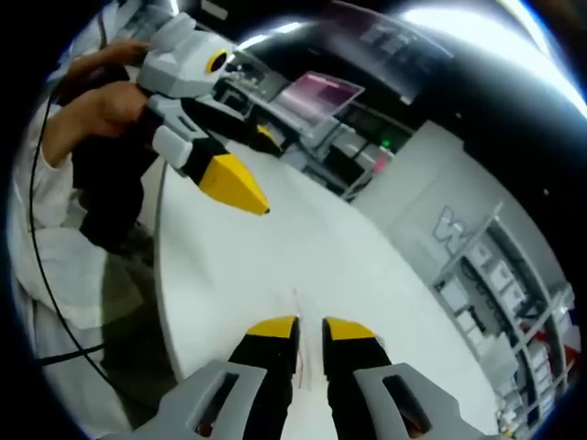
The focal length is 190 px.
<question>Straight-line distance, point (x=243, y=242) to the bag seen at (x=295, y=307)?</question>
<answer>8.0 centimeters</answer>
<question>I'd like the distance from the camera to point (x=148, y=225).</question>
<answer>86.2 centimeters</answer>
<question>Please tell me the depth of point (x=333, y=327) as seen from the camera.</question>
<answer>8.9 centimeters</answer>
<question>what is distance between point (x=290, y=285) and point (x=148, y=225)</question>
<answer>113.6 centimeters</answer>
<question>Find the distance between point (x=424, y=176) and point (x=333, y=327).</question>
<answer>309.1 centimeters</answer>
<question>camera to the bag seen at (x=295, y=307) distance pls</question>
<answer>16.5 centimeters</answer>
